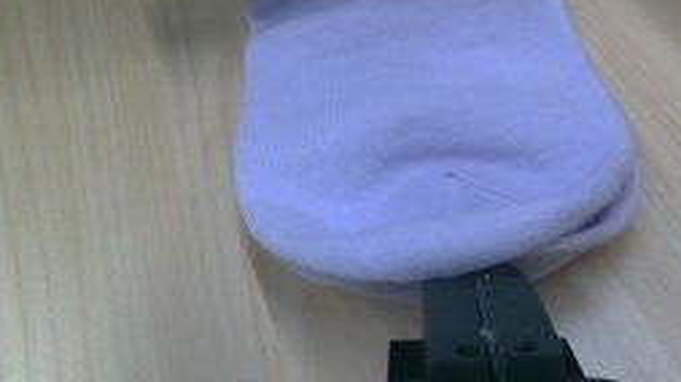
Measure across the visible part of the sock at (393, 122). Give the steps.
Actual span ~ 8.0 cm
Opposite edges: (240, 122), (623, 122)
Span in the image = 623 - 240 = 383 px
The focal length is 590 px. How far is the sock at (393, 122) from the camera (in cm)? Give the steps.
Distance = focal length * actual span / span in the image = 590 * 8.0 / 383 = 12.3 cm
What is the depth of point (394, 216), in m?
0.103
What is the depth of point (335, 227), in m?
0.100
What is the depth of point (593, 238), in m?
0.098
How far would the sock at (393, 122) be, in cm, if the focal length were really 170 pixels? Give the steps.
Distance = focal length * actual span / span in the image = 170 * 8.0 / 383 = 3.6 cm
